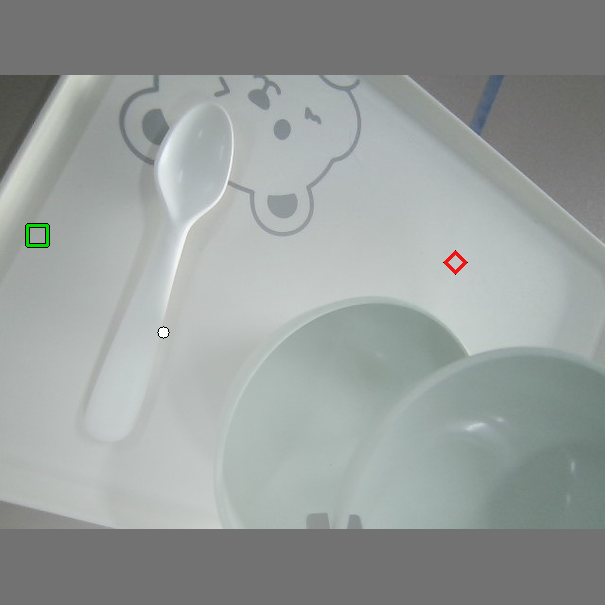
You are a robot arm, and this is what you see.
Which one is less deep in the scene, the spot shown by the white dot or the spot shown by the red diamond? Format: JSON {"answer": "spot shown by the white dot"}
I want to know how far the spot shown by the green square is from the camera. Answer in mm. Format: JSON {"answer_mm": 187}
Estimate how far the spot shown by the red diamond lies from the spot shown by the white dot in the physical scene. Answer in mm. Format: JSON {"answer_mm": 178}
